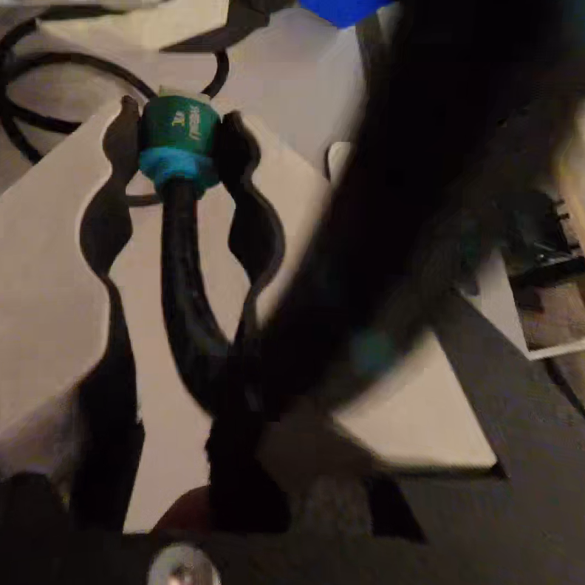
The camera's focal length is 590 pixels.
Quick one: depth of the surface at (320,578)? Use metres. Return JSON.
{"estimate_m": 0.057}
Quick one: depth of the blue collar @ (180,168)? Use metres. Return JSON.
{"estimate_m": 0.127}
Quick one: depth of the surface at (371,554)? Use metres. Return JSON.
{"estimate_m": 0.060}
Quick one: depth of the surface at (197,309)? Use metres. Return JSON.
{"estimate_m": 0.105}
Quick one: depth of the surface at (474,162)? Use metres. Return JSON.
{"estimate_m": 0.052}
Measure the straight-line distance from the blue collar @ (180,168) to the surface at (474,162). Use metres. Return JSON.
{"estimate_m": 0.087}
